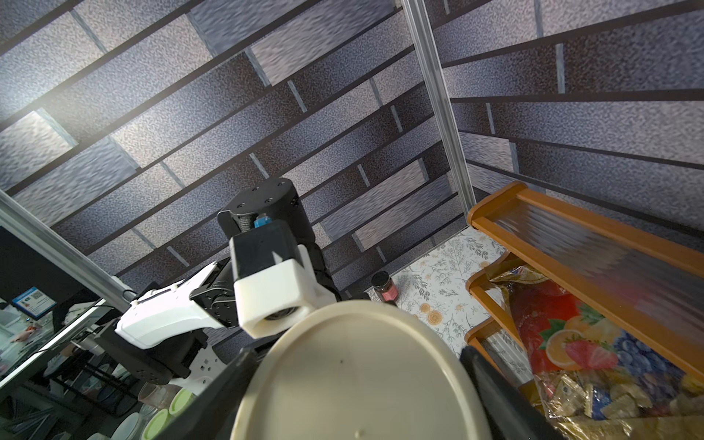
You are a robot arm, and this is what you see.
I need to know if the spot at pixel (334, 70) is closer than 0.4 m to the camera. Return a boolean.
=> False
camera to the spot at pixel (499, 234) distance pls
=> The camera is 0.362 m from the spot at pixel (499, 234).
